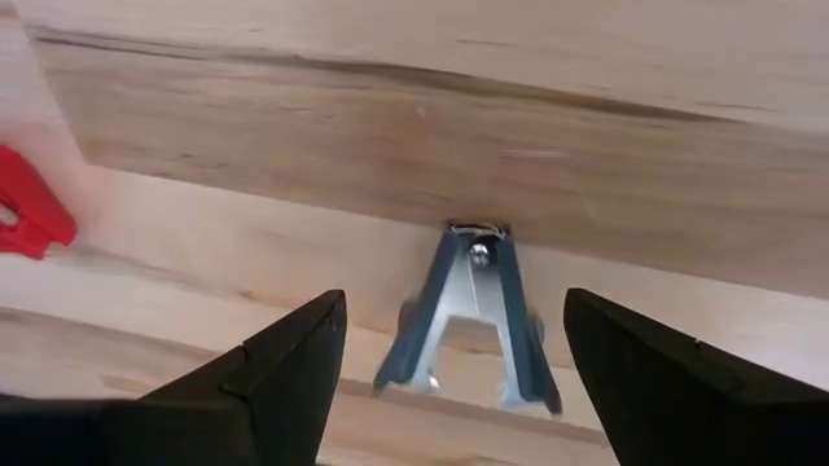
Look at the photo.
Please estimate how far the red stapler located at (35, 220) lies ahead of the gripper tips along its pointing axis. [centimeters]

2 cm

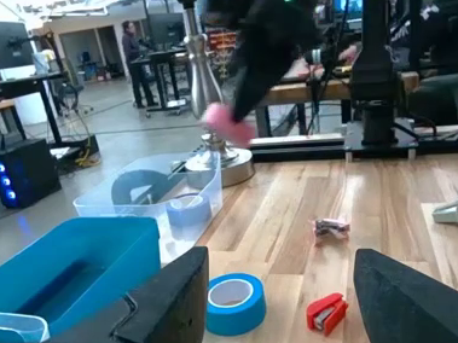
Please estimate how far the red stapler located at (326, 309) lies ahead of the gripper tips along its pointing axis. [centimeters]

20 cm

